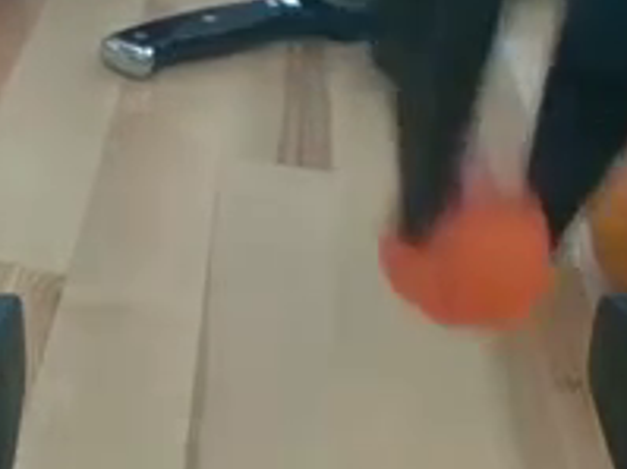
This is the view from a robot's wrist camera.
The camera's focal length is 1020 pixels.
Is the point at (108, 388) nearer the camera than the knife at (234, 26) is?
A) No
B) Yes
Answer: B
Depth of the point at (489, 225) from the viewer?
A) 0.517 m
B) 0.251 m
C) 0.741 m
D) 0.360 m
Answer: B
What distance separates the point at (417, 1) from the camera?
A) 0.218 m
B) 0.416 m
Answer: A
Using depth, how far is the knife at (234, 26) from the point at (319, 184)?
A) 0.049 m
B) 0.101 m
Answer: B
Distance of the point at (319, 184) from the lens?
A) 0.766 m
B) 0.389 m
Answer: B
